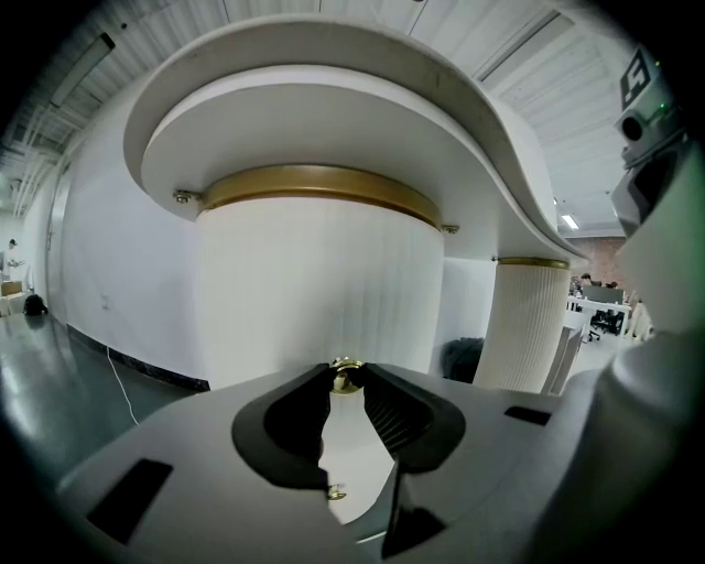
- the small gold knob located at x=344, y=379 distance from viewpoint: 4.0 inches
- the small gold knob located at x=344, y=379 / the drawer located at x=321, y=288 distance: 2.5 inches
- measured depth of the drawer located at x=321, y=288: 4.4 inches
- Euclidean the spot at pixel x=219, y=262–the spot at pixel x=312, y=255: 2.9 inches
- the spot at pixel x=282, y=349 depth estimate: 4.3 inches
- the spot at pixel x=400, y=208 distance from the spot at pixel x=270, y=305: 4.8 inches
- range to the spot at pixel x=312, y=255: 4.3 inches
